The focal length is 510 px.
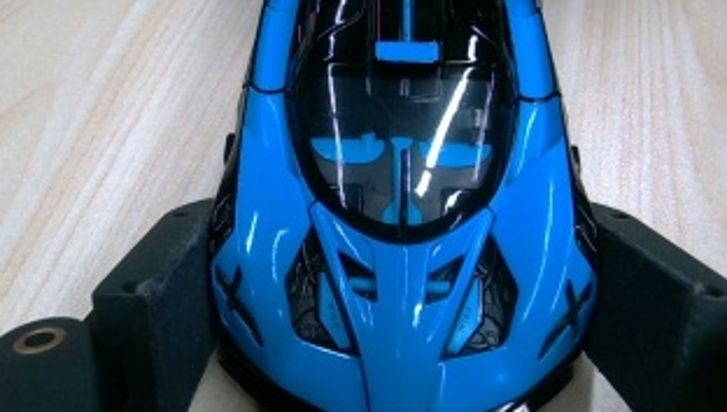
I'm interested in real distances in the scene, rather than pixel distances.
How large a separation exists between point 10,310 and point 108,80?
61 mm

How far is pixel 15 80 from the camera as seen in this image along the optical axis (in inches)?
5.08

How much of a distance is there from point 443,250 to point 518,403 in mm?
25

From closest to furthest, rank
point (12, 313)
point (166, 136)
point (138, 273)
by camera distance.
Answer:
point (138, 273) < point (12, 313) < point (166, 136)

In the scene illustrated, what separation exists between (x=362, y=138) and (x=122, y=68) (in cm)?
8.5

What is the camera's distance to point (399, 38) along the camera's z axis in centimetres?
8.5

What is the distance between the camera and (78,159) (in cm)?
11.9

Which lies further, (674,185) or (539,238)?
(674,185)

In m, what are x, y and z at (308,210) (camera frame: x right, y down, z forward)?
(-0.009, 0.001, 0.079)

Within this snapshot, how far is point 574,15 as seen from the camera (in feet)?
0.471

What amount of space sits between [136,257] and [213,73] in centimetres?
7.5

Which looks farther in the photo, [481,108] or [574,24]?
[574,24]

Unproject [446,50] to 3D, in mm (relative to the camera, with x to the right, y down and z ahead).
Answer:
(14, -26, 85)

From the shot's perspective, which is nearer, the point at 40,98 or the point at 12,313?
the point at 12,313

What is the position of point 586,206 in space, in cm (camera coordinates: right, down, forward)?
(3.5, 0.0, 8.2)

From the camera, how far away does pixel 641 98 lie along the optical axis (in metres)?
0.131

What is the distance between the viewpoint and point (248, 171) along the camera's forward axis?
0.267 ft

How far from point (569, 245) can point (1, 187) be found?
122 millimetres

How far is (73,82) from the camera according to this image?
0.129 meters

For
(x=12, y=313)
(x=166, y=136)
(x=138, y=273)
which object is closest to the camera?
(x=138, y=273)

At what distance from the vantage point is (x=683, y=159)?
123 millimetres

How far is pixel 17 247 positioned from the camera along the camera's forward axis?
0.355ft

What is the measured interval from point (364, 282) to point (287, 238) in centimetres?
1.4
